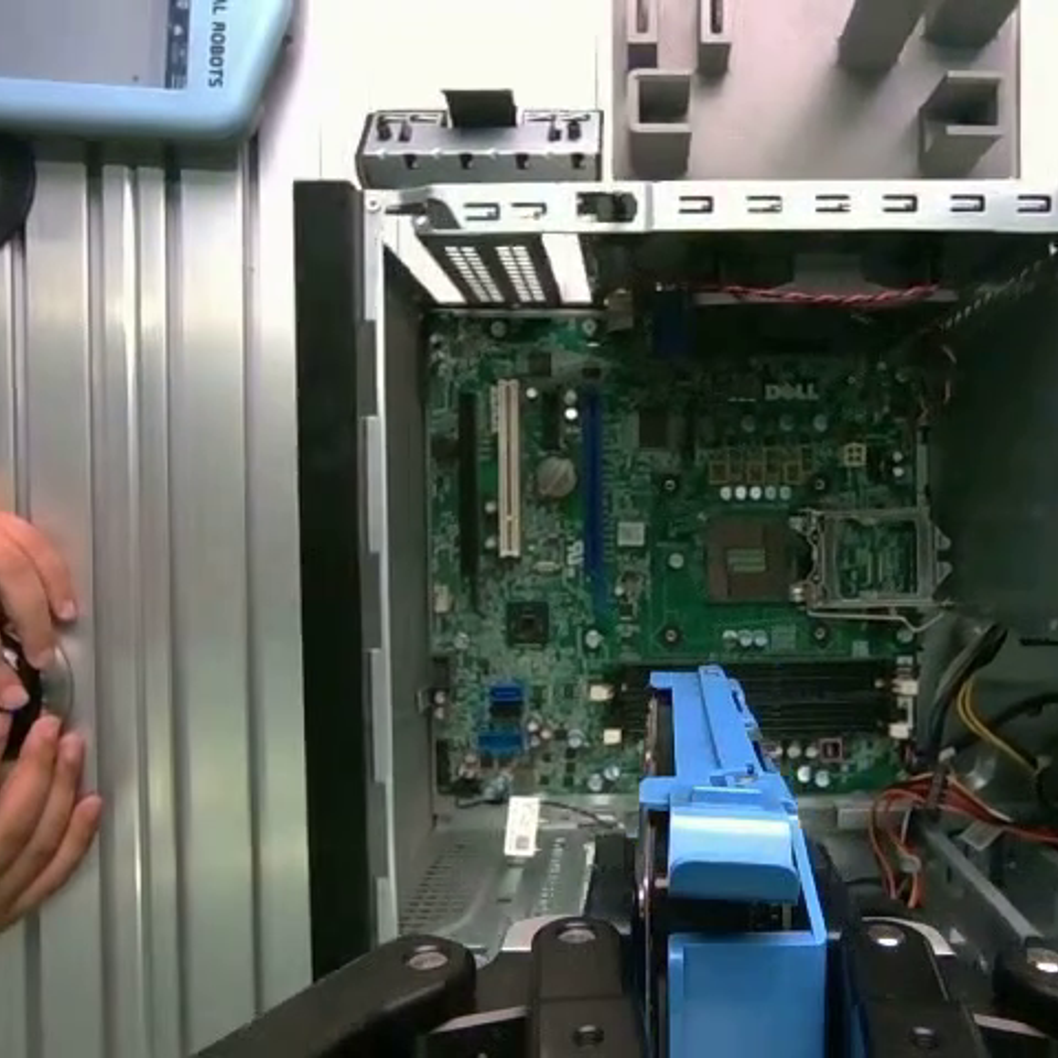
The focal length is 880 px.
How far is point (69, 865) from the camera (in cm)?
43.9
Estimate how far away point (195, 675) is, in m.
0.45
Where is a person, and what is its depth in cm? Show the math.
Location: (16, 805)
Opposite edges: (26, 521), (26, 913)
Size in the image = 913 - 521 = 392 px
Physical size ≈ 19.6 cm
Distance = focal length × physical size / size in the image = 880 × 19.6 / 392 = 44.0 cm
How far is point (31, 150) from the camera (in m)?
0.44
